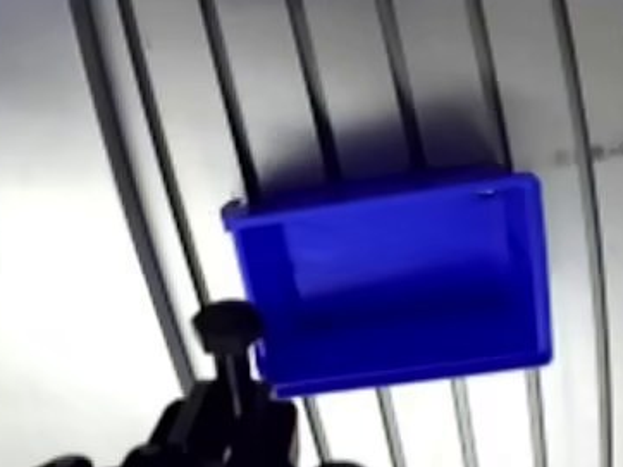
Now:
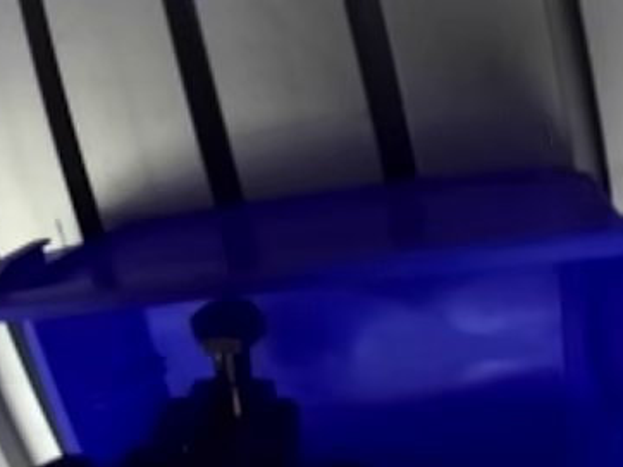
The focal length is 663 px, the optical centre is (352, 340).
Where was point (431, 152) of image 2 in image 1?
[432, 156]
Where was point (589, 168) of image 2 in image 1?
[502, 161]
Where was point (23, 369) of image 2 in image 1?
[190, 282]
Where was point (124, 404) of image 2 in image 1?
[275, 286]
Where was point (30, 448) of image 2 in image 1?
[183, 337]
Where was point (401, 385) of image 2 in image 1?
[419, 268]
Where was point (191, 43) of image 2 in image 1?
[314, 102]
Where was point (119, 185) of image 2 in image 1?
[273, 172]
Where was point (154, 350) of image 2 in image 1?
[286, 260]
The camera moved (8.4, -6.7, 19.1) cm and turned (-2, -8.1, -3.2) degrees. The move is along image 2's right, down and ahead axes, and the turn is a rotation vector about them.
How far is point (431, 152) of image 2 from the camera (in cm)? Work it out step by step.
In image 1: (432, 156)
Lens distortion: too large to triangulate
Depth by eye ≈ 16.7 cm
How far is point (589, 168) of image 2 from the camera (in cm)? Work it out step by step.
In image 1: (502, 161)
Lens distortion: too large to triangulate
Depth by eye ≈ 16.5 cm
